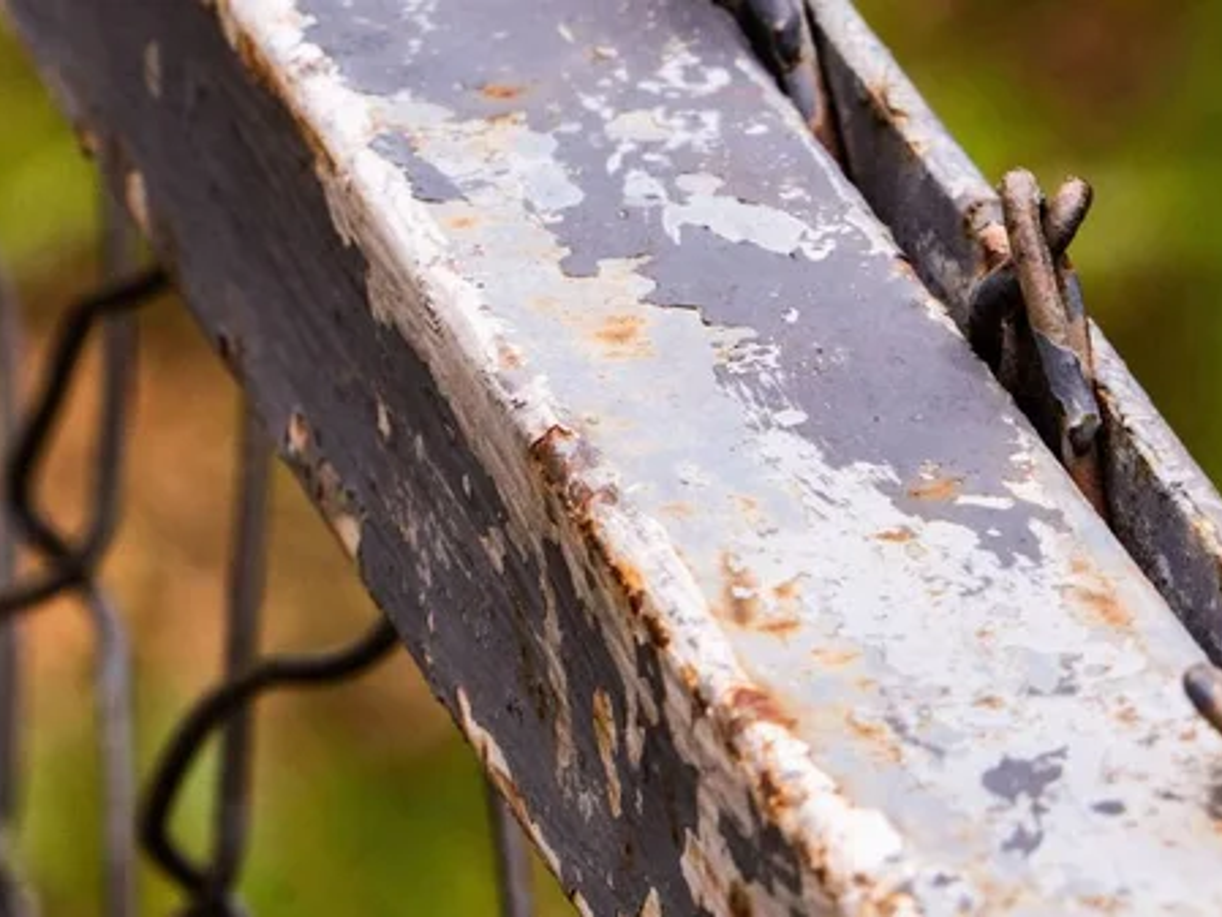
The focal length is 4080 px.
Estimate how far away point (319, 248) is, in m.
0.459
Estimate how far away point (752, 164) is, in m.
0.434
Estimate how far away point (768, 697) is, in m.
0.372
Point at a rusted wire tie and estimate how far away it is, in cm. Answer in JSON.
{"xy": [1046, 317], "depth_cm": 40.3}
